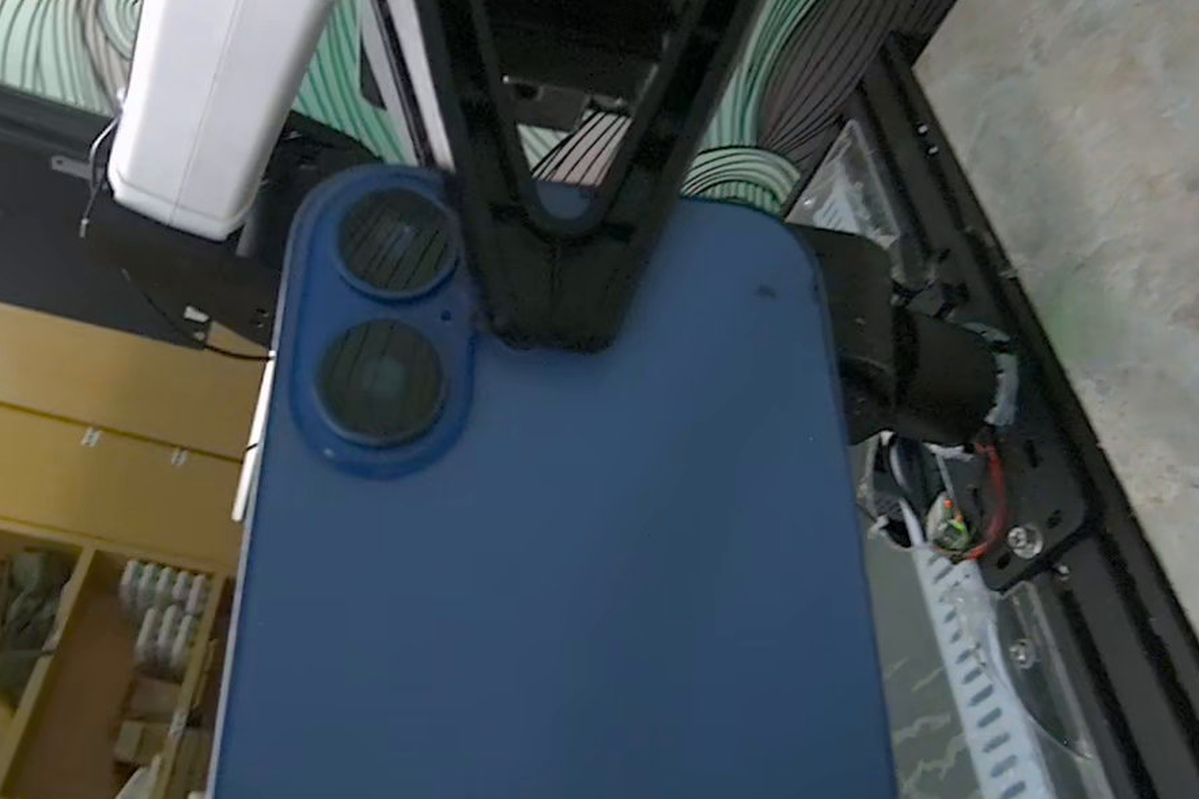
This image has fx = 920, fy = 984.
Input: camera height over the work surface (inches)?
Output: around 13.8 inches
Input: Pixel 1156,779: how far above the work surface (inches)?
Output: around 0.0 inches
